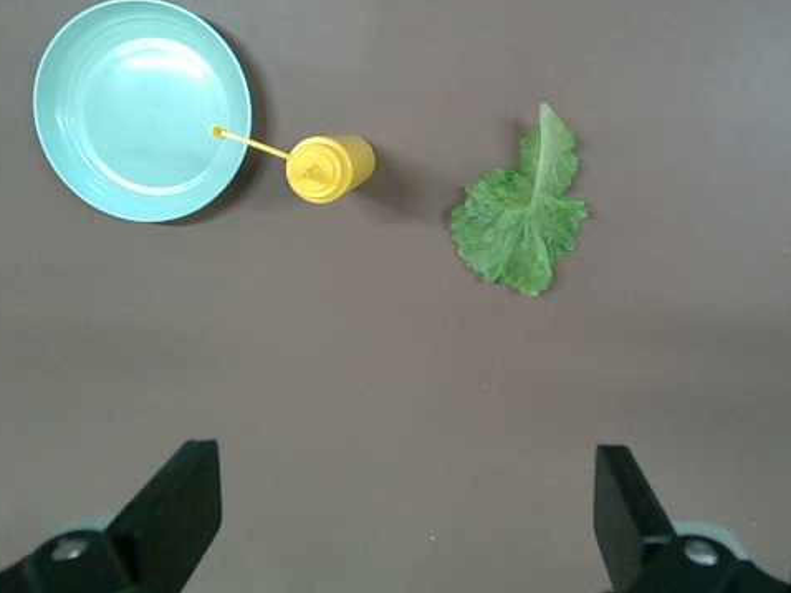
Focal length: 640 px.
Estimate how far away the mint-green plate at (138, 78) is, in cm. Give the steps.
Actual span: about 19.7 cm
Opposite edges: (33, 110), (250, 110)
Apparent span = 250 - 33 = 217 px
Depth = focal length * actual span / apparent span = 640 * 19.7 / 217 = 58.1 cm
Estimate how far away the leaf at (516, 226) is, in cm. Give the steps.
Actual span: about 13.9 cm
Opposite edges: (476, 272), (576, 160)
Apparent span = sqrt((576 - 476)^2 + (272 - 160)^2) = 150 px
Depth = focal length * actual span / apparent span = 640 * 13.9 / 150 = 59.3 cm
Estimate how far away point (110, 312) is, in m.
0.625
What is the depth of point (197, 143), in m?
0.593
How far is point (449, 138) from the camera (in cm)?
59.4
